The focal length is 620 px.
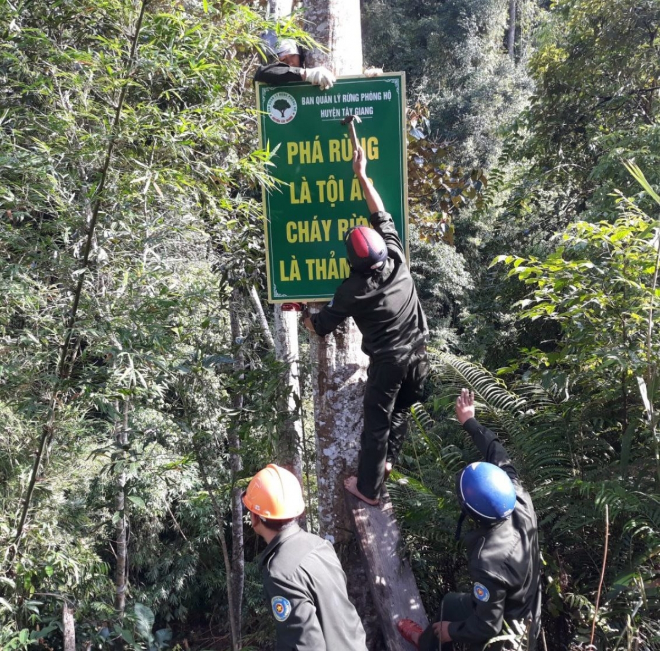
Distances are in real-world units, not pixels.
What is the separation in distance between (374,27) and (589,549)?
19561 mm

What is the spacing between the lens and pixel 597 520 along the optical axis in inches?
135

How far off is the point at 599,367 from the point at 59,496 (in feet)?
14.7

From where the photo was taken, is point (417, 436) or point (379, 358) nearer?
point (379, 358)

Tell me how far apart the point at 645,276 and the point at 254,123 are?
3839 mm

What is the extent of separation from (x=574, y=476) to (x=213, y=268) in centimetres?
324

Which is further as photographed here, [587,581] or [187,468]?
[187,468]

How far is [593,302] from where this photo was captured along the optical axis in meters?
3.81

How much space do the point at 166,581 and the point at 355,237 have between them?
21.2 ft

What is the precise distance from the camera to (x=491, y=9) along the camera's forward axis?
19.6 meters

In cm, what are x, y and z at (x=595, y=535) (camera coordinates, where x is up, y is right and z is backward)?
(-128, 163, -377)

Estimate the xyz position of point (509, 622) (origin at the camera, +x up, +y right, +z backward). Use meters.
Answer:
(-1.47, 0.89, -3.05)

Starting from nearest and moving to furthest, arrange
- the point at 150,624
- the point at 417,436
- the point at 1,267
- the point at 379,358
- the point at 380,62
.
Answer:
the point at 1,267 → the point at 379,358 → the point at 417,436 → the point at 150,624 → the point at 380,62

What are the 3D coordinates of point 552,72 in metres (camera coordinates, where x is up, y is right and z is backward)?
(3.71, 3.25, -9.00)

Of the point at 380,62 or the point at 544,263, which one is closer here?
the point at 544,263

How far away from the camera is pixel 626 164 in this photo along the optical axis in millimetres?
2830

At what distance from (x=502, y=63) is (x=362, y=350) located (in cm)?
1921

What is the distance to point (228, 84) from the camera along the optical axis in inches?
155

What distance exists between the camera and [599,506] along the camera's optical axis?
11.1ft

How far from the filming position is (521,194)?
8.98 meters

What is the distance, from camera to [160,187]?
3.08 m

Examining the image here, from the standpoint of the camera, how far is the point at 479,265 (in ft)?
46.5

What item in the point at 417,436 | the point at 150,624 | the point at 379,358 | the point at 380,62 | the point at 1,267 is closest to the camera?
the point at 1,267
